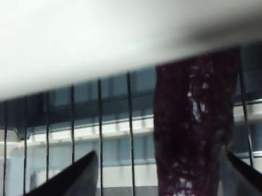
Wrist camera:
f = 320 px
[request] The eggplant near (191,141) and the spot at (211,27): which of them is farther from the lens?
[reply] The eggplant near (191,141)
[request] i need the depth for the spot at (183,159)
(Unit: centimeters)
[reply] Around 13.6 cm
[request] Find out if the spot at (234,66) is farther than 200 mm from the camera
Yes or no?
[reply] No
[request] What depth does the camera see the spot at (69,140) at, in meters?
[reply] Around 0.283 m
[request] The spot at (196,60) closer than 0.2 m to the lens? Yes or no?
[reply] Yes
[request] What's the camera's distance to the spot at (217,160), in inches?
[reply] Around 5.4 in
